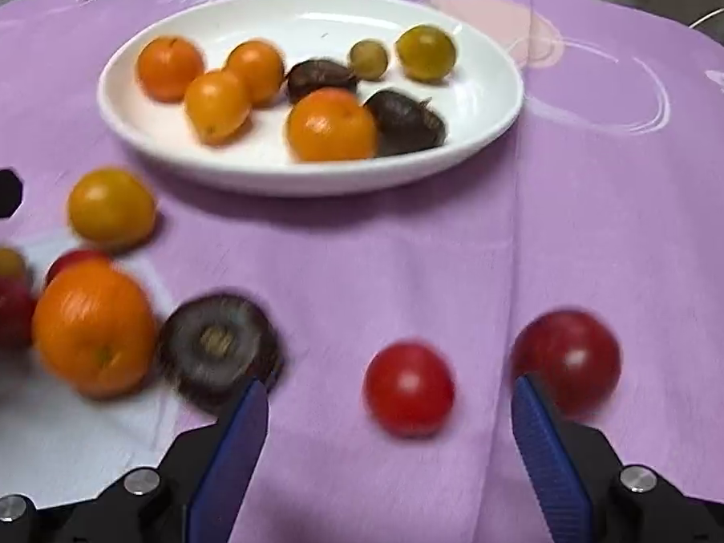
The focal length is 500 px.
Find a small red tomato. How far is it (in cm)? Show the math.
Location: (410, 391)
Edges: (370, 363), (447, 415)
Size in the image = sqrt((447 - 370)^2 + (415 - 363)^2) = 93 px
Actual size: about 2.9 cm
Distance = focal length * actual size / size in the image = 500 * 2.9 / 93 = 15.6 cm
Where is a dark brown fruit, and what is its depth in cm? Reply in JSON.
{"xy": [219, 341], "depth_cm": 15.3}
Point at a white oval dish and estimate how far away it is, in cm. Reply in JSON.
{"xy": [312, 22], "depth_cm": 35.9}
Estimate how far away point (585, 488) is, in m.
0.075
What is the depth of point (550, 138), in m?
0.282
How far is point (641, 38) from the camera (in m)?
0.423
